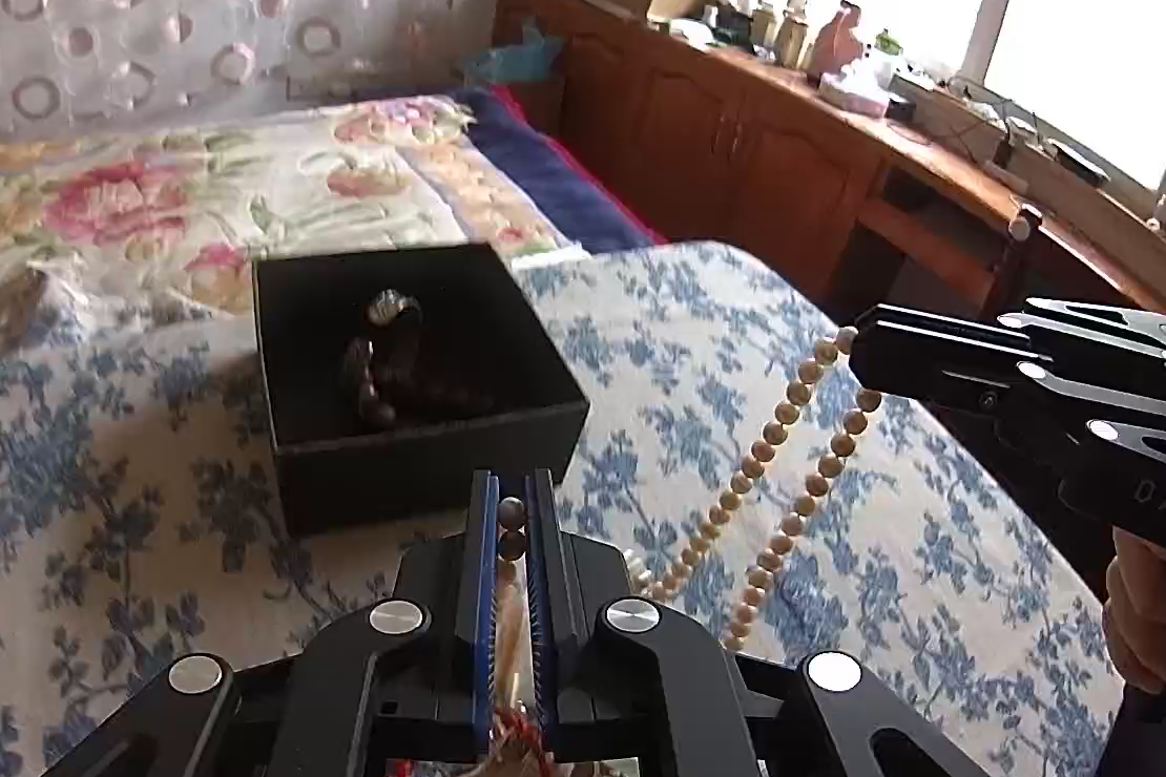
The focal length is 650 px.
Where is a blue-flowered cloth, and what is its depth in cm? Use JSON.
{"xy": [25, 531], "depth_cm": 21.3}
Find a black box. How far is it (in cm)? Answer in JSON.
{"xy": [340, 469], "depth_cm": 22.8}
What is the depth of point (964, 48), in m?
1.28
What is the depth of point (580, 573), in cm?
9.0
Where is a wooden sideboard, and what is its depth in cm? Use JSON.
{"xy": [720, 143], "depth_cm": 150.4}
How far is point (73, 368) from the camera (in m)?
0.29
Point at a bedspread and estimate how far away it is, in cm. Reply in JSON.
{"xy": [136, 233], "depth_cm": 87.8}
